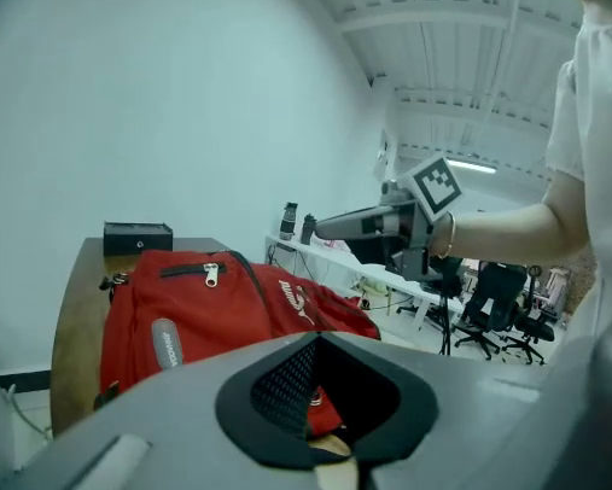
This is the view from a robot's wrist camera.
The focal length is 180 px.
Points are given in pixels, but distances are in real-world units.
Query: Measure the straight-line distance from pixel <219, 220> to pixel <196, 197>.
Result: Looks like 0.174 m.
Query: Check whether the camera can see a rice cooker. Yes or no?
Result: No.
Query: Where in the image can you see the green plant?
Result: I don't see any green plant in this image.
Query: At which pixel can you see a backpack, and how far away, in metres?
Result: <200, 303>, 0.191 m
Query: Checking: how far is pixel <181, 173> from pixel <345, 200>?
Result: It comes to 1.576 m.
